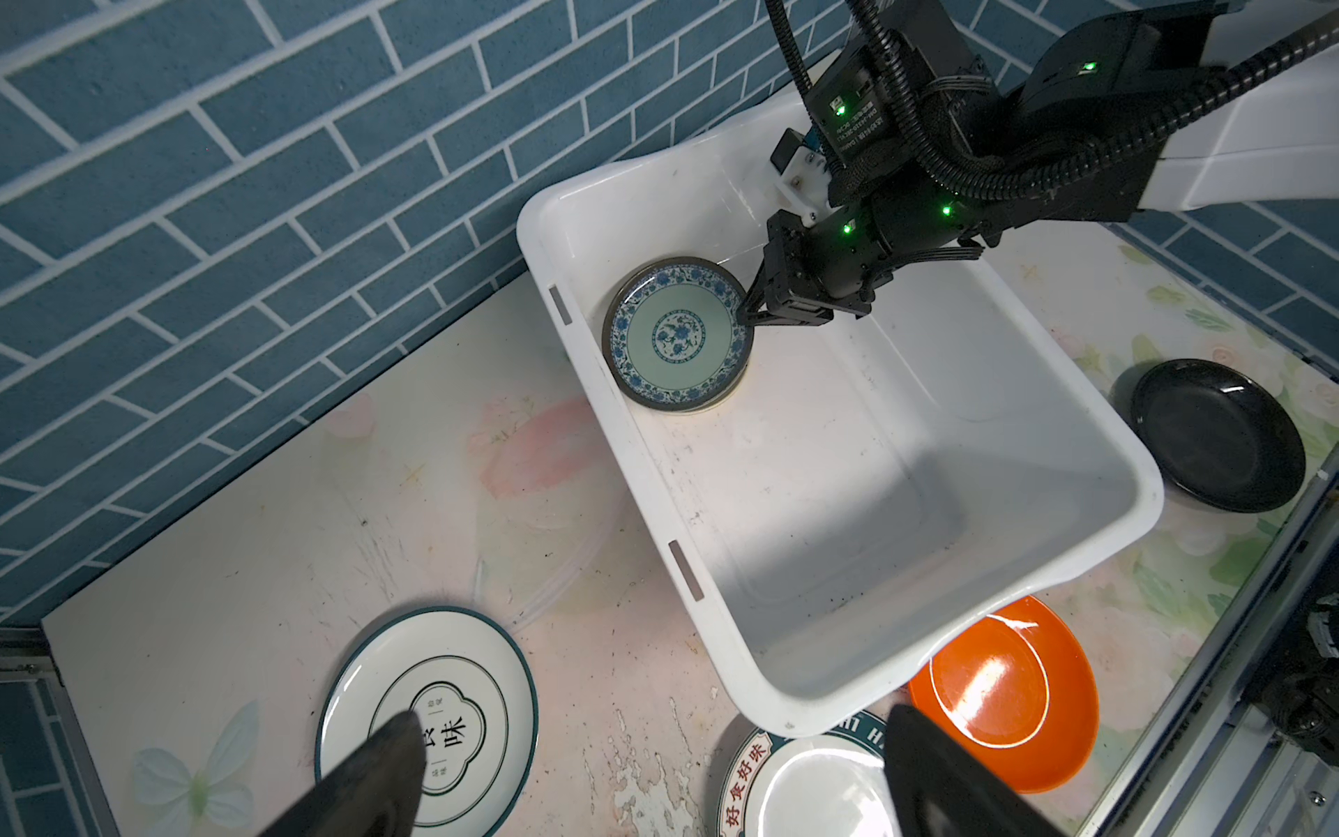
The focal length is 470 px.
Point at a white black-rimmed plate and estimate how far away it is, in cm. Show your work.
Pixel: (439, 664)
Opposite edges: (344, 667), (528, 768)
Size in pixels = √((528 − 344)² + (768 − 667)²) = 210 px
Real size ≈ 17.8 cm
Distance from the camera = focal length × real size ÷ size in pixels = 470 × 17.8 ÷ 210 = 39.8 cm
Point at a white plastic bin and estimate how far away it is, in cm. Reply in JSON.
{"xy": [913, 472], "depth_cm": 45.6}
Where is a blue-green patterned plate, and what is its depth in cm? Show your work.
Pixel: (676, 338)
Opposite edges: (661, 261), (691, 409)
Size in pixels = √((691 − 661)² + (409 − 261)²) = 151 px
Real size ≈ 14.5 cm
Distance from the camera = focal length × real size ÷ size in pixels = 470 × 14.5 ÷ 151 = 45.1 cm
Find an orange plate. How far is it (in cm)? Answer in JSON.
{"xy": [1006, 687], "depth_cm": 39.8}
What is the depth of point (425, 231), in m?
0.445
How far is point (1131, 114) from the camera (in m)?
0.197
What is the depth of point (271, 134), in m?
0.320
